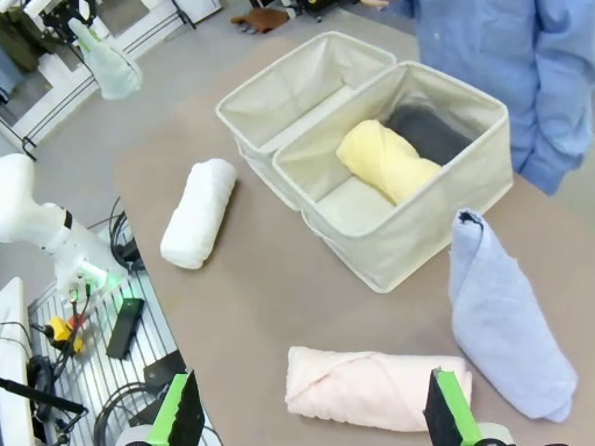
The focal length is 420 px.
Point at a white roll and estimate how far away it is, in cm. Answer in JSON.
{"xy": [190, 237], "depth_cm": 67.9}
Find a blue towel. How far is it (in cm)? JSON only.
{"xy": [499, 324], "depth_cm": 40.1}
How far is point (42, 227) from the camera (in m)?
0.84
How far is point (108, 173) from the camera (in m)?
2.70
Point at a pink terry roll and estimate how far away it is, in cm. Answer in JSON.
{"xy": [378, 390], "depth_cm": 44.1}
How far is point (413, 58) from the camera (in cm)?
219.0
